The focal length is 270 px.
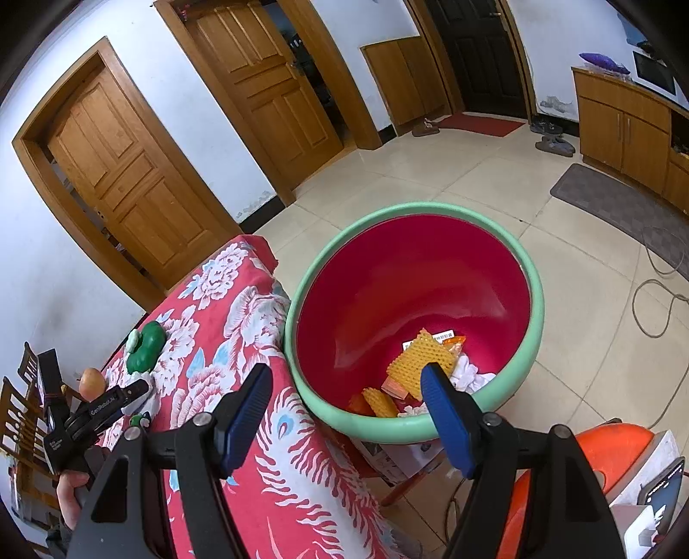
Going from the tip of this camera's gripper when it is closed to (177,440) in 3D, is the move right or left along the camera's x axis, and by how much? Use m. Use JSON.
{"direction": "left", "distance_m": 0.053}

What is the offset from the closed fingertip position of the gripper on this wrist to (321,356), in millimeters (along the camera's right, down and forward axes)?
(-27, 28, 161)

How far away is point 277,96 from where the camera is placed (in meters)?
1.614

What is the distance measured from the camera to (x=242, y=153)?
4.822ft

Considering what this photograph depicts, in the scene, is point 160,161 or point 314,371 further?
point 160,161

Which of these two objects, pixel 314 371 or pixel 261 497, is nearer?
pixel 261 497

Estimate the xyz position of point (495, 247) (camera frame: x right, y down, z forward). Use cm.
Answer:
(14.9, -5.1, 22.9)

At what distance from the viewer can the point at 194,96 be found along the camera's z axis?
1.081 m

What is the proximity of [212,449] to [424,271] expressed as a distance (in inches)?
12.45

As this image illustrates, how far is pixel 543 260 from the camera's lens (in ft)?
2.388

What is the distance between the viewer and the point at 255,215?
5.738ft

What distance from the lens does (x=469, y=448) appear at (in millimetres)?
64

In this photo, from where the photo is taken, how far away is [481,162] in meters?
1.248

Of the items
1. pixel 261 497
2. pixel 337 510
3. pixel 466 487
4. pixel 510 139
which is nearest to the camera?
pixel 337 510

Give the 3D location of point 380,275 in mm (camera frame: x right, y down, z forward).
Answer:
(44, -29, 337)

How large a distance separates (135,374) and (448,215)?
424 mm

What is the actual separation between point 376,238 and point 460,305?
0.158 m

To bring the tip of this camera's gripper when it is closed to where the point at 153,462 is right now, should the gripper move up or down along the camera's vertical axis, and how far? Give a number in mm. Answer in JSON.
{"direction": "down", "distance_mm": 17}

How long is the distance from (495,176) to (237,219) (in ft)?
5.460

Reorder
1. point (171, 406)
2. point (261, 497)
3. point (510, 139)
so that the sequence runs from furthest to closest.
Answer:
point (510, 139) > point (171, 406) > point (261, 497)

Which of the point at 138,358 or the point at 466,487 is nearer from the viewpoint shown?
the point at 138,358

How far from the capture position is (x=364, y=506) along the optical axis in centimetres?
13.6

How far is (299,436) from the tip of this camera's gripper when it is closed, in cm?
7.4

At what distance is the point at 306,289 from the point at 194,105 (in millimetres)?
1712

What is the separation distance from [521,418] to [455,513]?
0.283 metres

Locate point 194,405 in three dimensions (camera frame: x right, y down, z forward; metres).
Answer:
(-0.152, 0.108, 0.221)

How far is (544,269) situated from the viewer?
70.8 centimetres
